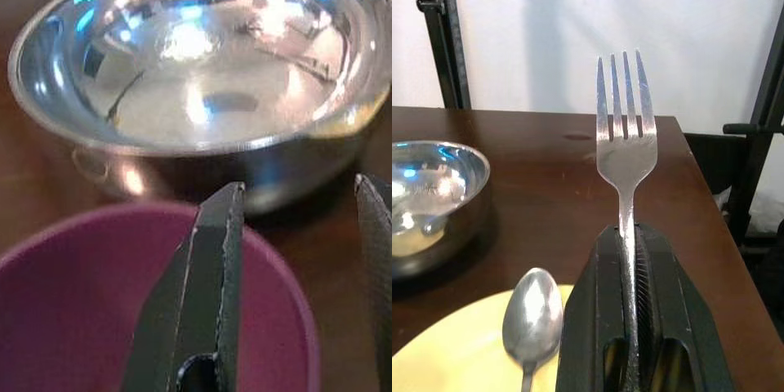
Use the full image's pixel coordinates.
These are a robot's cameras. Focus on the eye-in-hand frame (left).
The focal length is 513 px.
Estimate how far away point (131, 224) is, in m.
0.175
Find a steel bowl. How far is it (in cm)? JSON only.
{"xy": [210, 70], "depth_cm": 29.6}
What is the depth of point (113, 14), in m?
0.288
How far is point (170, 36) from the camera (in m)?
0.300
